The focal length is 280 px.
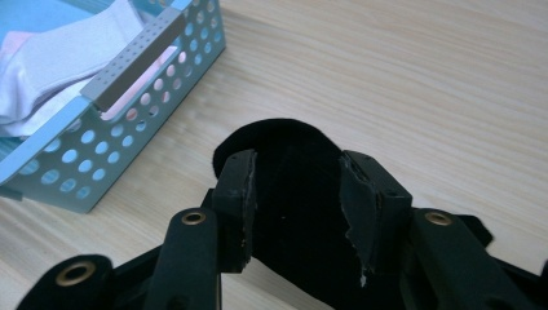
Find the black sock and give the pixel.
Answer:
(291, 162)

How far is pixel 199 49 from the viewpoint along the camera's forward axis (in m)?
0.23

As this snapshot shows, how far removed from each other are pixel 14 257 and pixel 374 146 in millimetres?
273

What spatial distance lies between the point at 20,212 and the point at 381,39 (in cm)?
34.2

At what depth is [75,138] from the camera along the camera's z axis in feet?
0.54

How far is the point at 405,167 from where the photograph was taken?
216 millimetres

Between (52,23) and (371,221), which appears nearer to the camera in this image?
(371,221)

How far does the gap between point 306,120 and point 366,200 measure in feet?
0.53

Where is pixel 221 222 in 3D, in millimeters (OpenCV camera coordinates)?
(-14, 18, 74)

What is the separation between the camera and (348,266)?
0.597ft

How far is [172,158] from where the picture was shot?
0.22 meters

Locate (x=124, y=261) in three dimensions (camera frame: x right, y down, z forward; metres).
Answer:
(-0.102, 0.073, 0.191)

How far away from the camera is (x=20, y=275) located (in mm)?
189

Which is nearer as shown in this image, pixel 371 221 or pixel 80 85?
pixel 371 221

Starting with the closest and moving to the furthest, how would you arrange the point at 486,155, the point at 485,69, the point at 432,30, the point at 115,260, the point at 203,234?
1. the point at 203,234
2. the point at 115,260
3. the point at 486,155
4. the point at 485,69
5. the point at 432,30

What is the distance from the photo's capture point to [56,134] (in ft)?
0.46

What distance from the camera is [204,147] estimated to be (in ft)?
0.75

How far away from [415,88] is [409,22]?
0.282 ft
